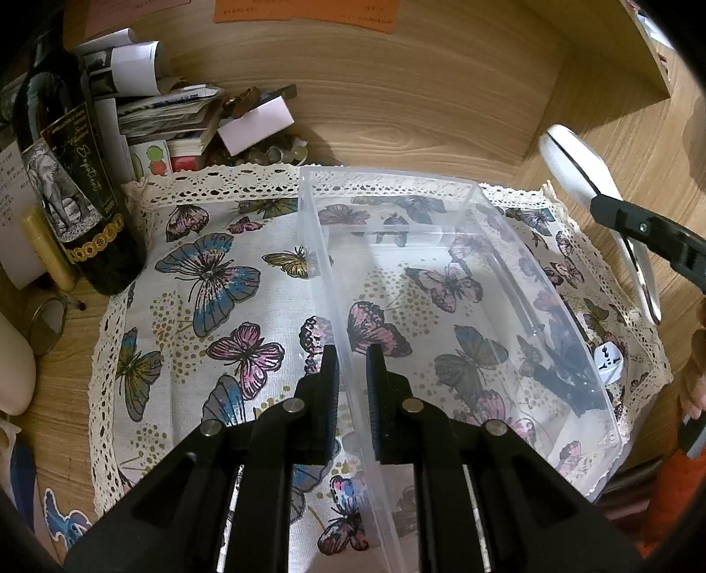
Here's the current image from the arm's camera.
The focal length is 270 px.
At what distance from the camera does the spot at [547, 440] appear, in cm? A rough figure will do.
15 cm
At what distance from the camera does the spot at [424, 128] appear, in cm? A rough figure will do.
34 cm
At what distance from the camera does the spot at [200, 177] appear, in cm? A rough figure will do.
21 cm
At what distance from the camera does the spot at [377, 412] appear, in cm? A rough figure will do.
8 cm
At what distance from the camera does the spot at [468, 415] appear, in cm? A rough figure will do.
16 cm
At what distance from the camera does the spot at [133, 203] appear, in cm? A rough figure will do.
18 cm
